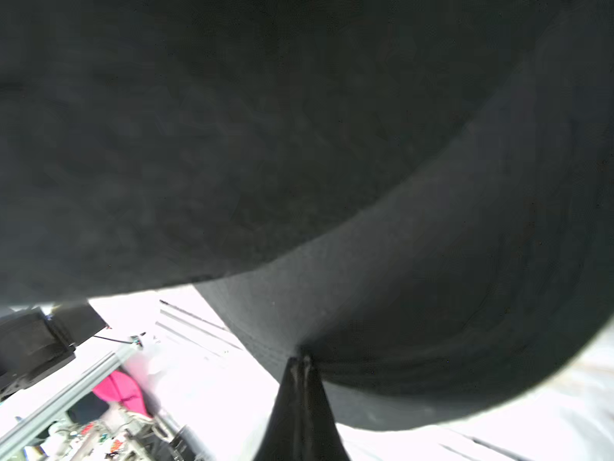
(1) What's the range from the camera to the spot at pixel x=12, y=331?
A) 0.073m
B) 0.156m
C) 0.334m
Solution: C
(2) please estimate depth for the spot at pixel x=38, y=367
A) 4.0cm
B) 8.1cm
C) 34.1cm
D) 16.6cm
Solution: C
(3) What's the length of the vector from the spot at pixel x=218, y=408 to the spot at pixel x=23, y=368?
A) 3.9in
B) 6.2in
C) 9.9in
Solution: C
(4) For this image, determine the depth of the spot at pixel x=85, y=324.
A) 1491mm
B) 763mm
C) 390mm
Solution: C
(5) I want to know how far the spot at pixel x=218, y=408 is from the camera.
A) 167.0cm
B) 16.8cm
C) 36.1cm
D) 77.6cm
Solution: C
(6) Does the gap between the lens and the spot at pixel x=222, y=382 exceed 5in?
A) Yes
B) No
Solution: A
